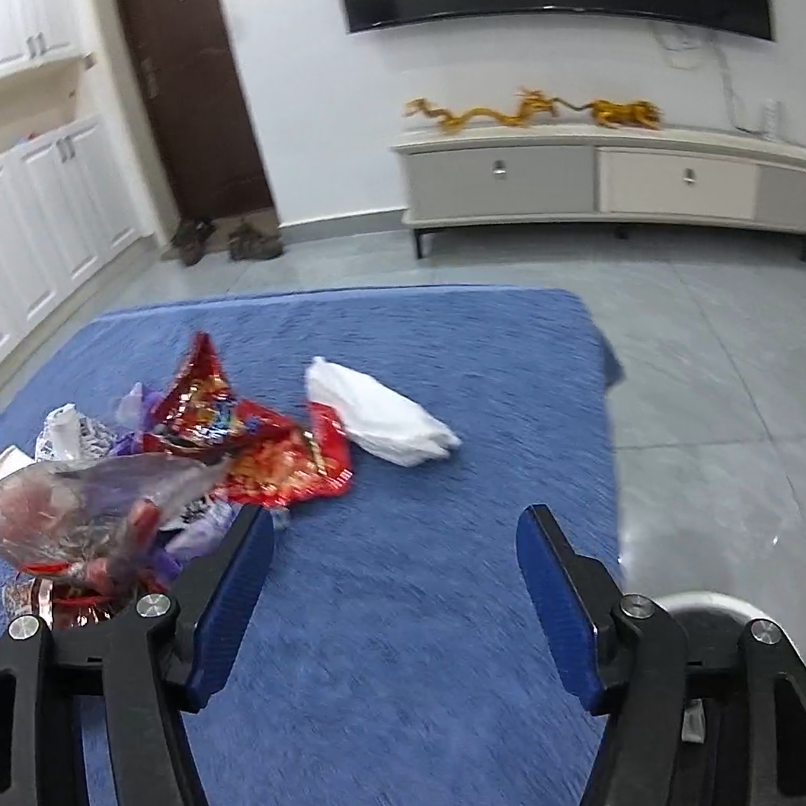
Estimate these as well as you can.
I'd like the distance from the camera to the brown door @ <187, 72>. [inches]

Roughly 77.9 in.

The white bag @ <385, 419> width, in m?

I'd estimate 0.038 m.

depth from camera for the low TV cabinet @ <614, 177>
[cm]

It's roughly 125.4 cm from the lens.

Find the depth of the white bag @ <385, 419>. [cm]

26.0 cm or so.

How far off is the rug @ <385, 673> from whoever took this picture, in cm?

The camera is 17.5 cm from the rug @ <385, 673>.

